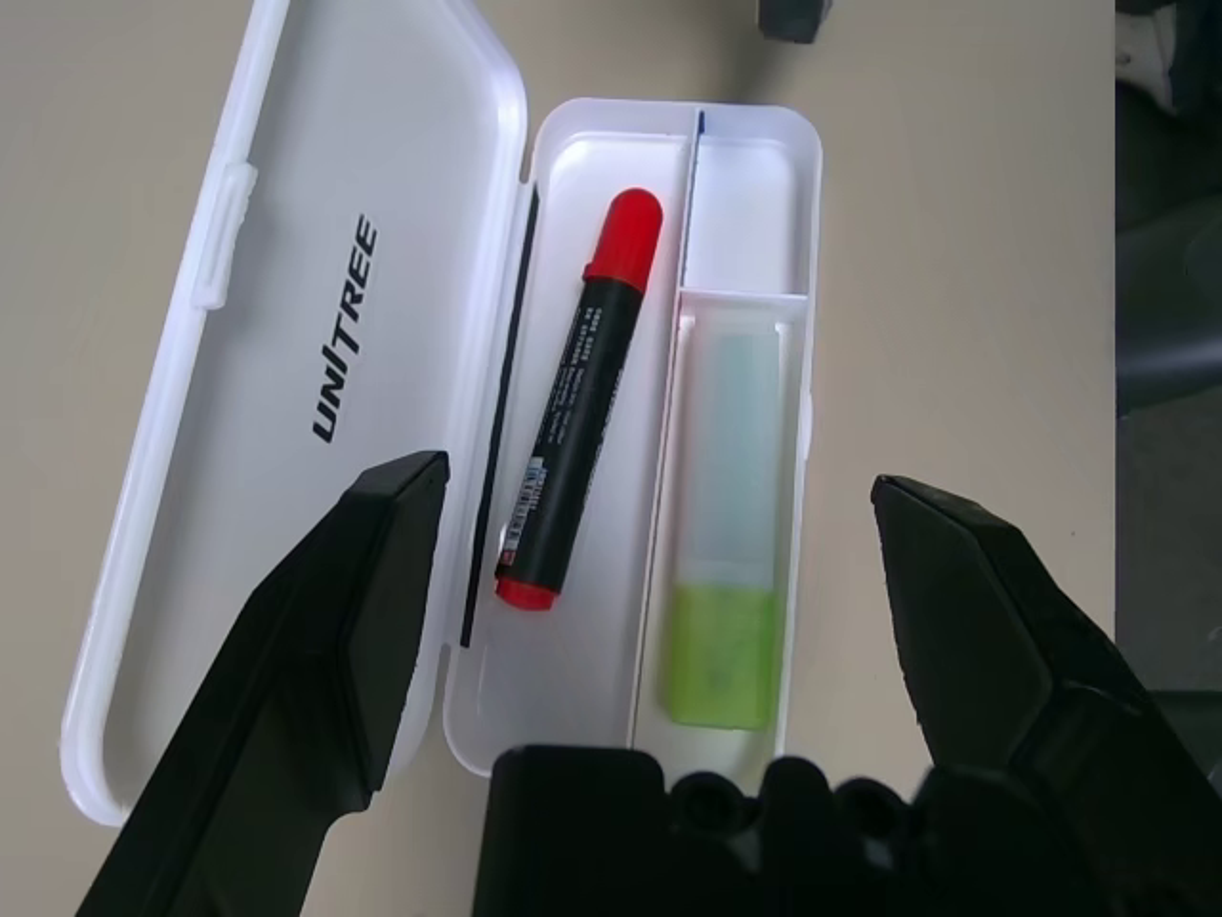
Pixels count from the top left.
Taking its longest dimension, the red marker measures about 4.9 inches.
The physical width of the red marker comes out to 0.7 inches.
The distance between the camera and the red marker comes out to 8.0 inches.
